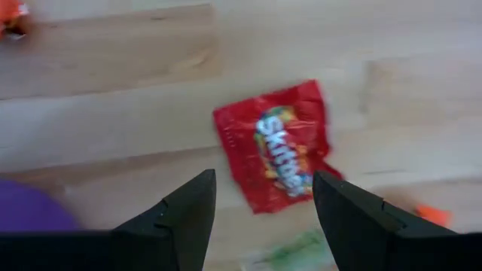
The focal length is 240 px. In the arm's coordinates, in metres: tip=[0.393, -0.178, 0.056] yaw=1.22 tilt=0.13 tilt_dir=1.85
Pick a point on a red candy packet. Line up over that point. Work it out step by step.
Red candy packet: at (269, 125)
Going straight down, the gripper lands at: (251, 148)
Gap right in the image ≈ 0.010 m
Gap up in the image ≈ 0.015 m
Image right, in the arm's axes = (cos(yaw), sin(yaw)) = (cos(1.22), sin(1.22)) = (0.344, 0.939)
Image up, in the arm's axes = (-sin(yaw), cos(yaw)) = (-0.939, 0.344)
Move = gap right · image right + gap up · image up = 0.010 · (0.344, 0.939) + 0.015 · (-0.939, 0.344) = (-0.011, 0.015) m
Goal = tip + move = (0.393, -0.178) + (-0.011, 0.015) = (0.382, -0.163) m
Length of the move = √((-0.011)² + 0.015²) = 0.019 m
Lined up to begin with (within 0.02 m)? 0.019 < 0.02, so yes
